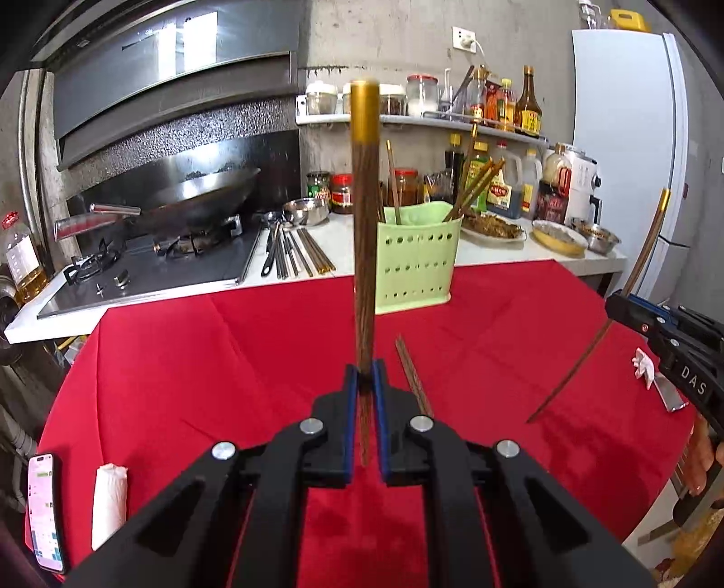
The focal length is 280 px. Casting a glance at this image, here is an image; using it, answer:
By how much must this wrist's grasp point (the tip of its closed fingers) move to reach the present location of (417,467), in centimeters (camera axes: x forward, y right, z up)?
(-6.5, 1.6, -0.9)

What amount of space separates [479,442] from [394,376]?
11.9cm

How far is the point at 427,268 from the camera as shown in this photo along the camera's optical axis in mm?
372

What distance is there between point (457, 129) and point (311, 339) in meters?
0.80

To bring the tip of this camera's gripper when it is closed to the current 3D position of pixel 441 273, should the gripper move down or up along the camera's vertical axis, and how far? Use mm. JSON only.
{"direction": "up", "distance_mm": 79}

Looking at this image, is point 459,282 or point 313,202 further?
point 313,202

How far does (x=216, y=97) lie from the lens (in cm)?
51.9

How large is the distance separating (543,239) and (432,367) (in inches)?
22.13

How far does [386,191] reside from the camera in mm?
786

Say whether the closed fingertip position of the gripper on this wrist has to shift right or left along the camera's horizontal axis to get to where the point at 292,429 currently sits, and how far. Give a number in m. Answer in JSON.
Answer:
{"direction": "left", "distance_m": 0.020}

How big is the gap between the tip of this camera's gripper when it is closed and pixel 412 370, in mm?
186

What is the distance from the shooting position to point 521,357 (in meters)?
0.31

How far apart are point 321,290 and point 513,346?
0.982 feet

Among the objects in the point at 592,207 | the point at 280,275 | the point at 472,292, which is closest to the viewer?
the point at 472,292

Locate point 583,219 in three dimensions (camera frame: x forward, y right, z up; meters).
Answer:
(0.732, 0.803, 0.309)

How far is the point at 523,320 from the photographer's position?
0.37 meters

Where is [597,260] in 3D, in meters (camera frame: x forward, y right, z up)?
(0.602, 0.709, 0.133)

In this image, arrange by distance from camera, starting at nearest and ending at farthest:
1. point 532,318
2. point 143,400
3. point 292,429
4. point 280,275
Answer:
1. point 292,429
2. point 143,400
3. point 532,318
4. point 280,275

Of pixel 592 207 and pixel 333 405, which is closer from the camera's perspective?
pixel 333 405

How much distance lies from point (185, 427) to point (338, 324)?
234 millimetres

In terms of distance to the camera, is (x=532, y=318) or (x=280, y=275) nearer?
(x=532, y=318)

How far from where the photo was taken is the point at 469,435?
9.23 inches

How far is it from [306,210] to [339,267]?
0.25m

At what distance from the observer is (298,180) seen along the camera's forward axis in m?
0.76

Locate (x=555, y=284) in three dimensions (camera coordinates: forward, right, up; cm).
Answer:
(45.8, 38.8, 4.0)

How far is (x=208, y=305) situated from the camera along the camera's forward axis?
40.5cm

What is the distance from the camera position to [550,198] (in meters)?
0.69
